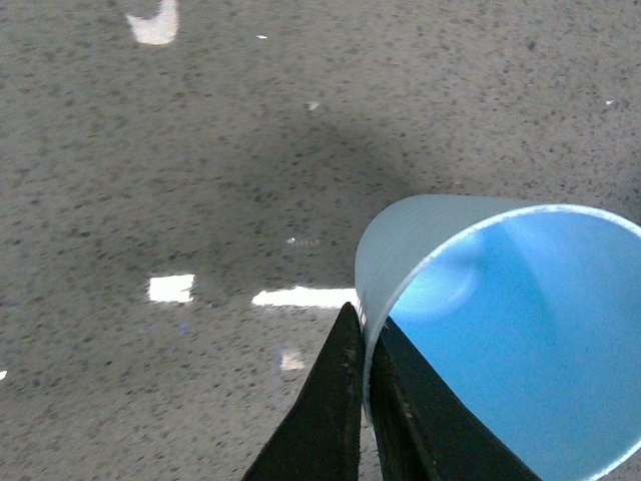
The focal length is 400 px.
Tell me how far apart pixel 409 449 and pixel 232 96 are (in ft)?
0.514

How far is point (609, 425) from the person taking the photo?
0.103 m

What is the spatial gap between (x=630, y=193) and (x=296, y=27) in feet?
0.685

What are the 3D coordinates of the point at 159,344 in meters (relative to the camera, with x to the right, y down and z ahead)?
(-0.072, 0.044, 0.179)

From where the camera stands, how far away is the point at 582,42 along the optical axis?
0.210 meters

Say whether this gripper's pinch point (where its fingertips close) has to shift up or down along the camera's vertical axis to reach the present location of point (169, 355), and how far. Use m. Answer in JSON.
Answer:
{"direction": "down", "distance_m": 0.031}

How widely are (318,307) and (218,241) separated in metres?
0.057

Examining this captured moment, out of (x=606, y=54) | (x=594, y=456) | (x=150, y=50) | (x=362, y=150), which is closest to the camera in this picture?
(x=594, y=456)

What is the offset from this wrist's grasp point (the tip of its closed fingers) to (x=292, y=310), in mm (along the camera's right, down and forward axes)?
(-23, 12, 90)

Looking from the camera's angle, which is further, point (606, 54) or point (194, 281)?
point (606, 54)

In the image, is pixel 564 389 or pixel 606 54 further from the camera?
pixel 606 54

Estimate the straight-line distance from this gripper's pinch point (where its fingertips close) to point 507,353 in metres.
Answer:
0.071

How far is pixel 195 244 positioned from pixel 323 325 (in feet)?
0.235

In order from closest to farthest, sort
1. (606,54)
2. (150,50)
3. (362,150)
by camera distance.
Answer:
(150,50) < (362,150) < (606,54)

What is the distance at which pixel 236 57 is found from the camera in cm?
17.2

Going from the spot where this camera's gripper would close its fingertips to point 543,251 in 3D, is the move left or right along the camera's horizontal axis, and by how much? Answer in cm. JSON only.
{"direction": "right", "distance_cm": 6.4}

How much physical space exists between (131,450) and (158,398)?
0.027 meters

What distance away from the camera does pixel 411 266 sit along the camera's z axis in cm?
8.3

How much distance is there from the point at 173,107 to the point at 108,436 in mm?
149

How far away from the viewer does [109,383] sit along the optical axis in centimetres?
17.6

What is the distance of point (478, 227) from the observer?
0.256ft

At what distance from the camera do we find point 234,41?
0.562 feet

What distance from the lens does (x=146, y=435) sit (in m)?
0.183

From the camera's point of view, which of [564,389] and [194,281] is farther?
[194,281]

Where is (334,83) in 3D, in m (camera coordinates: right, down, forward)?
(0.006, -0.075, 0.183)

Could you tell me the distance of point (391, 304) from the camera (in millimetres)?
82

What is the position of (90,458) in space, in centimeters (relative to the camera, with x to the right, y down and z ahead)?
(-10.3, 9.6, 17.9)
